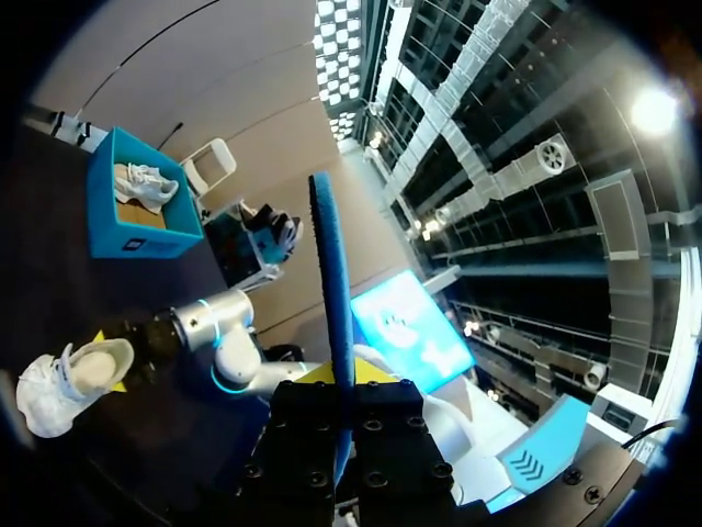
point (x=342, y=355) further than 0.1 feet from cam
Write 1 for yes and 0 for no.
1
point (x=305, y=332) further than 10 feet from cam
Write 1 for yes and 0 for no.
0
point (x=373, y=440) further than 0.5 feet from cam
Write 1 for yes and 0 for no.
0
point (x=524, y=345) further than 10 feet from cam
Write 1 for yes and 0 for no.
1
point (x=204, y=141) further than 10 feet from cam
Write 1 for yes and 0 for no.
0
